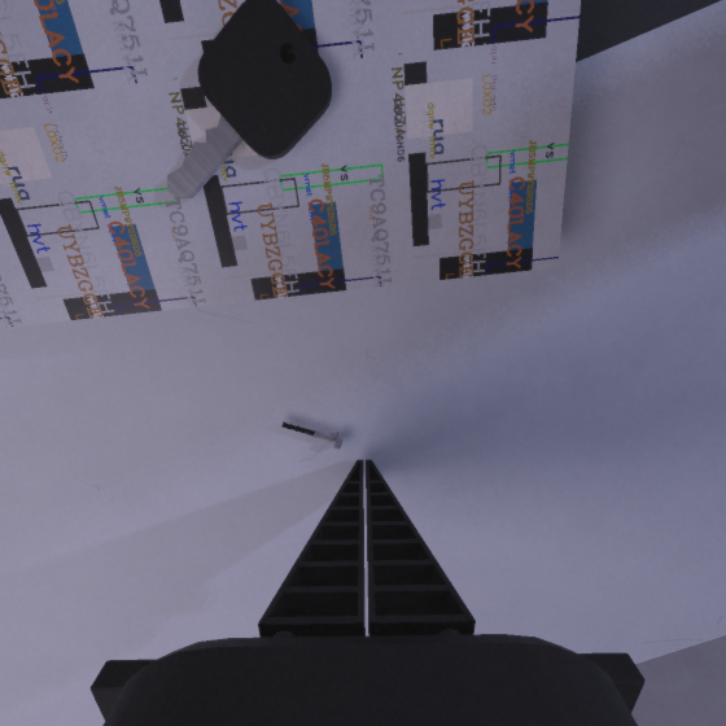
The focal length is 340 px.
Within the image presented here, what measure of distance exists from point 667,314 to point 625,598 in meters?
0.16

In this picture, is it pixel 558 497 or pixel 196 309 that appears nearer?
pixel 196 309

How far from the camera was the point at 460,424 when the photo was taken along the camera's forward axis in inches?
5.92

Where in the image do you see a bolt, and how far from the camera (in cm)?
[318, 434], 14.4 cm

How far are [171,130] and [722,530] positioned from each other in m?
0.29

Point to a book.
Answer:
(327, 214)

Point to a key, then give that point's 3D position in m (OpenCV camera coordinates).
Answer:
(254, 92), at (-0.026, -0.066, 0.083)

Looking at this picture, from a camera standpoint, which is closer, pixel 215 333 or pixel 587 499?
pixel 215 333

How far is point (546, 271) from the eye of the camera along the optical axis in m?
0.13

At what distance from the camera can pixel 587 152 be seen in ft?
0.38

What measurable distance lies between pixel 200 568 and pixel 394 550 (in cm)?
12.8

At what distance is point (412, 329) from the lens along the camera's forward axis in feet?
0.44

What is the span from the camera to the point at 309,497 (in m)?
0.16

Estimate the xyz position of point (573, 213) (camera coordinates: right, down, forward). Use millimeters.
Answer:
(76, -54, 123)

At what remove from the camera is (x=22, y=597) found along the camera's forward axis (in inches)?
6.92

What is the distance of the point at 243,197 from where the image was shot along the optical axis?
0.307 feet

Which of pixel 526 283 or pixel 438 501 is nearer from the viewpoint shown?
pixel 526 283

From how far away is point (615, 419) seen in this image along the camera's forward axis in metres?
0.15

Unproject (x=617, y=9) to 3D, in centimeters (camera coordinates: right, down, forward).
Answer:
(7.8, -10.8, 10.3)

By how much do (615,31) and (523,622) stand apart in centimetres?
26.8
